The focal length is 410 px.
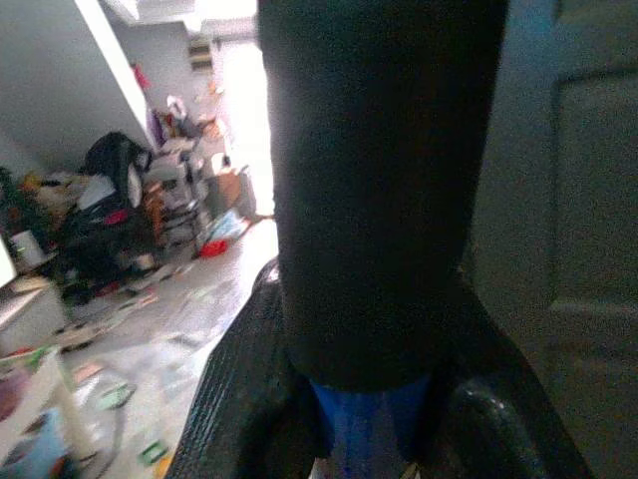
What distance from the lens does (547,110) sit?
0.614 meters

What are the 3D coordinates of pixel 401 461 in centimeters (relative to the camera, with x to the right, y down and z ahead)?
(1.4, 3.9, 6.9)

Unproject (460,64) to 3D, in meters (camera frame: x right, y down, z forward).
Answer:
(0.022, -0.027, 0.065)

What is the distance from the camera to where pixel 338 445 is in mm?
64

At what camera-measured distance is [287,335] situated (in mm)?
62

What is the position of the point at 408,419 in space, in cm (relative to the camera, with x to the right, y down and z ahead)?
(1.4, 3.0, 6.4)

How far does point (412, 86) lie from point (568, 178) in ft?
2.236

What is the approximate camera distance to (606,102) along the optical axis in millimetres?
582

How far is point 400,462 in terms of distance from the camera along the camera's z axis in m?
0.068

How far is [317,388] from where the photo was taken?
60 mm

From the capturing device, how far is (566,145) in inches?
24.38

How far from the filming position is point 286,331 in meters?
0.062

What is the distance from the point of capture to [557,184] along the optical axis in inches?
25.24
